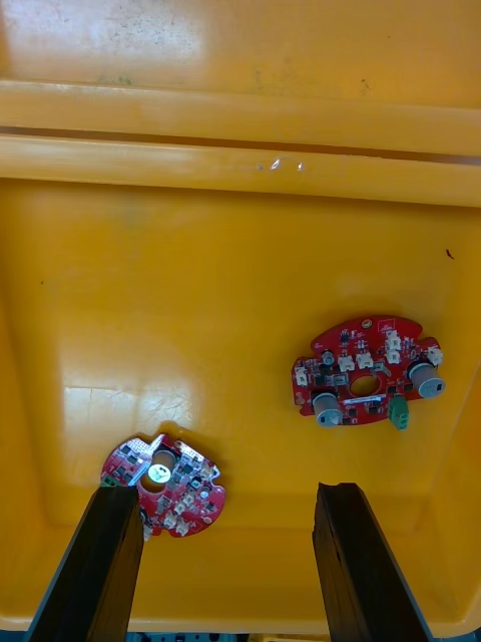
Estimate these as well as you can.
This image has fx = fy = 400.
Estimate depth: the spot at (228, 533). 31.7 cm
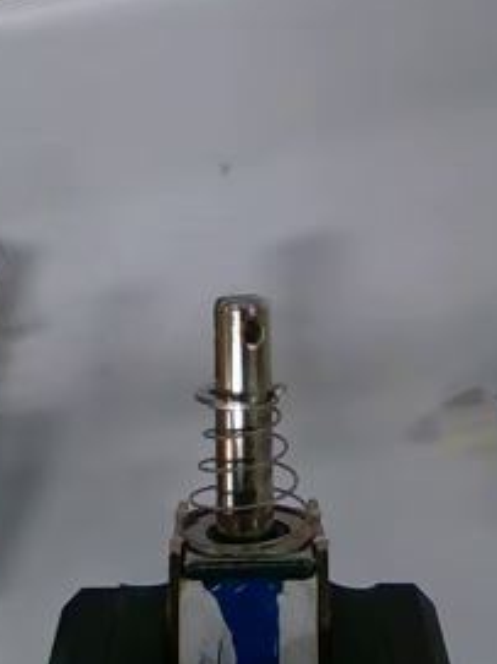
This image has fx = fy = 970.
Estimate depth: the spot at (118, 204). 10.7 cm
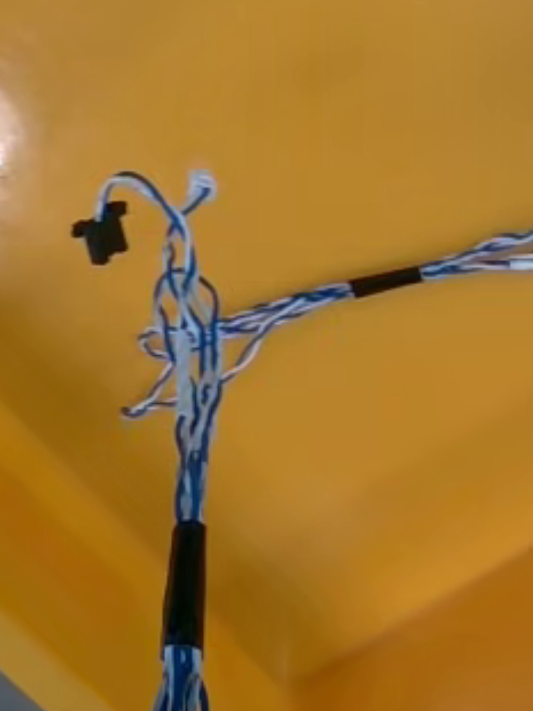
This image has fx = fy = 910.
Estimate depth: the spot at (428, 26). 23.1 cm
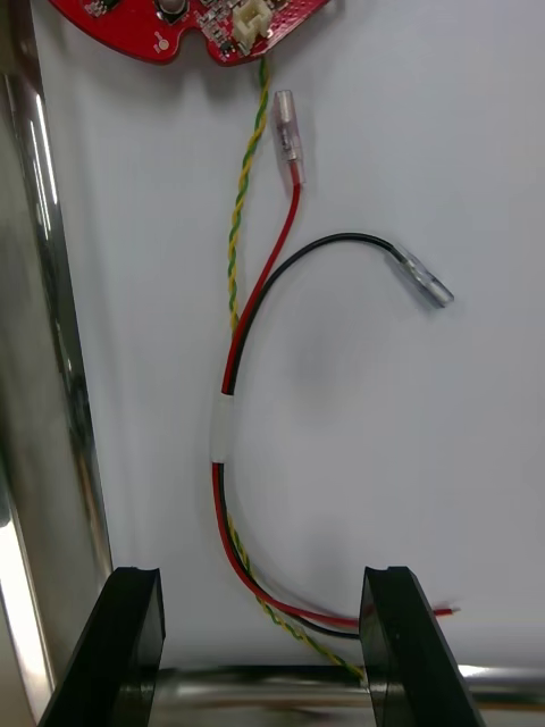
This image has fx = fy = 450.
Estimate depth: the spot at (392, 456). 14.0 cm
